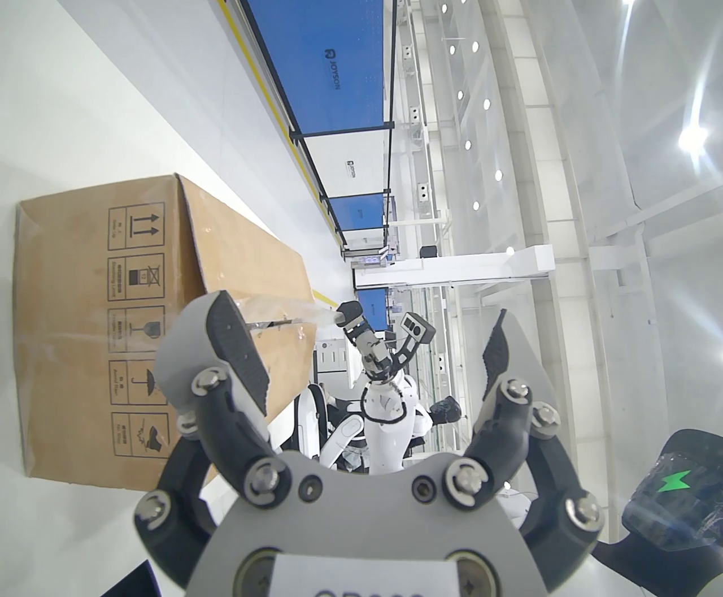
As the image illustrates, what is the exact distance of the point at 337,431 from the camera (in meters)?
2.020

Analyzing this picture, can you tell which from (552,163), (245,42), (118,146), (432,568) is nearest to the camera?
(432,568)

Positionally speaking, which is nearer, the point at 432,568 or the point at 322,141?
the point at 432,568

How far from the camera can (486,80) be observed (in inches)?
237.92

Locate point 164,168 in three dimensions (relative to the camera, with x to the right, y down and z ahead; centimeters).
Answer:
(-30.2, -19.1, 38.0)

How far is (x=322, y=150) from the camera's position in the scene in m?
3.256

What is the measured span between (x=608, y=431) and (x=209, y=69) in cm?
832.5

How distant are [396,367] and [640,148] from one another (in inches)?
239.00

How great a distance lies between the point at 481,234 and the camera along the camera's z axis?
699.4cm

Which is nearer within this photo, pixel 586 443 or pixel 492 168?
pixel 586 443

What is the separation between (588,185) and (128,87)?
7290 mm

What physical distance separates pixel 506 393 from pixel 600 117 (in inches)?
273.60

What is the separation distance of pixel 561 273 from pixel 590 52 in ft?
13.660

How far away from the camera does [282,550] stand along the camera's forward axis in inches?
1.91

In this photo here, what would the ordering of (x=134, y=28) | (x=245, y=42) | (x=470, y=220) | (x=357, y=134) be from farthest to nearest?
(x=470, y=220) > (x=357, y=134) > (x=245, y=42) > (x=134, y=28)

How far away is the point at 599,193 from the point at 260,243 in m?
7.043

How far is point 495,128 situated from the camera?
6.356 metres

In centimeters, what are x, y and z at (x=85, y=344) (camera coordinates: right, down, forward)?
(-21.2, 3.4, 18.8)

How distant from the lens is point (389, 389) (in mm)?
517

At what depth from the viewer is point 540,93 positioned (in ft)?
18.114

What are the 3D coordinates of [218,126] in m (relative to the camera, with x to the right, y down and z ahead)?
(-0.928, -1.060, 1.605)

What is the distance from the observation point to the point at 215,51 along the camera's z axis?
154.8 cm

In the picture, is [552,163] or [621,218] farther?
[552,163]
